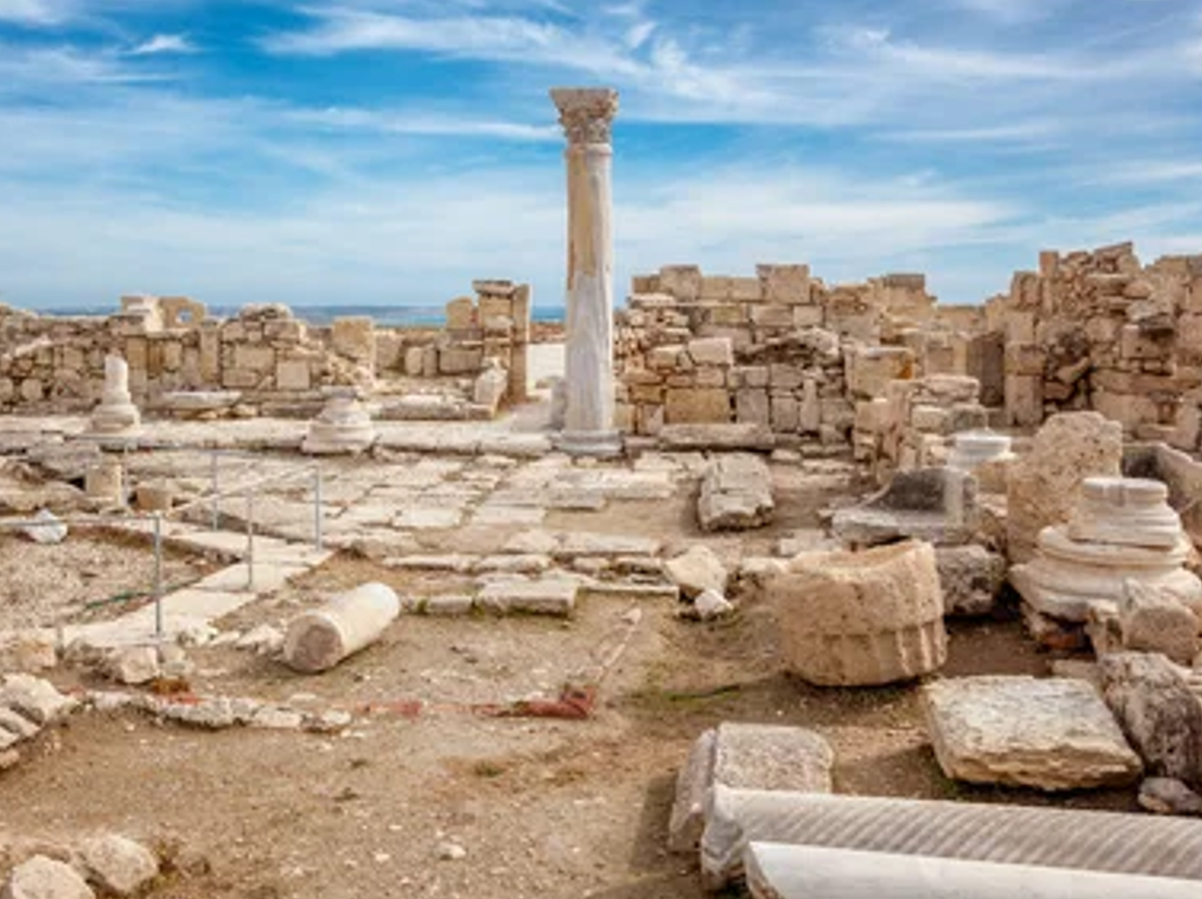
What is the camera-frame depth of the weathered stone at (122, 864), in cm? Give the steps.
Edges: (76, 858), (159, 858)
Real span parallel to the image plane ≈ 29.2 cm
Span in pixels = 159 - 76 = 83 px
Focal length ≈ 1230 px
Distance from the camera = focal length · real span / span in pixels = 1230 · 29.2 / 83 = 432.7 cm
